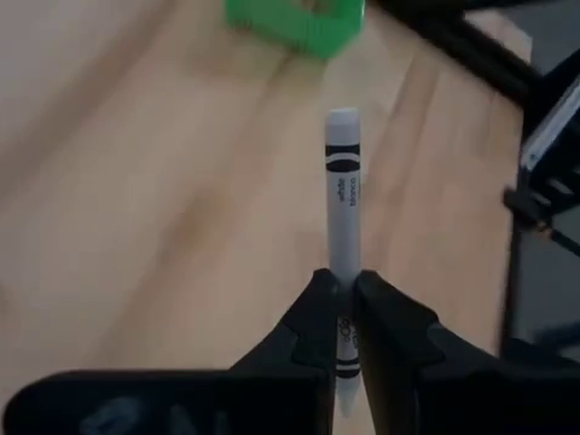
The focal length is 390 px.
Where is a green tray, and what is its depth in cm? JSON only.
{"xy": [291, 18], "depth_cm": 40.7}
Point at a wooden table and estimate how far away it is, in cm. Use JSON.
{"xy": [105, 207], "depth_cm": 30.7}
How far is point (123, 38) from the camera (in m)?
0.368
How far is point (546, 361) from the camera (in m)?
0.426
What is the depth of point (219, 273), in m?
0.324
